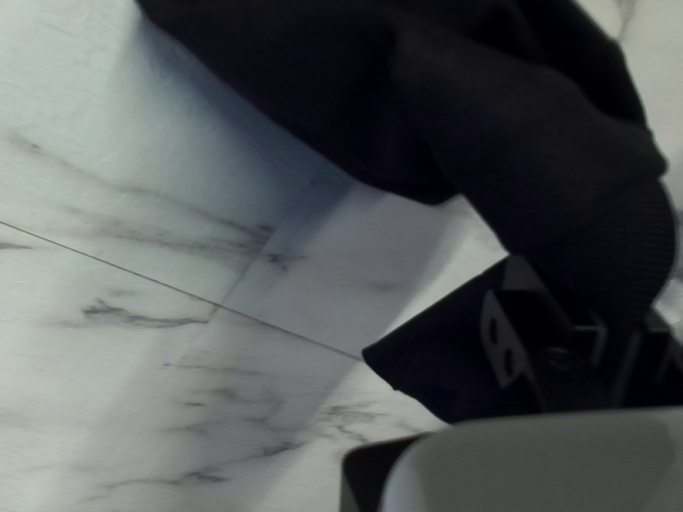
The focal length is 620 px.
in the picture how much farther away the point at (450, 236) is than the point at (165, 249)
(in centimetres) 8.4 cm
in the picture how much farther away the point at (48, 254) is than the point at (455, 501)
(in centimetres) 22.1 cm
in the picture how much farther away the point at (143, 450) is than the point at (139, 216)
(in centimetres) 8.7 cm
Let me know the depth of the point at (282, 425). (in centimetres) 43.5 cm
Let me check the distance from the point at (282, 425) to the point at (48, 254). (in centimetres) 21.4 cm
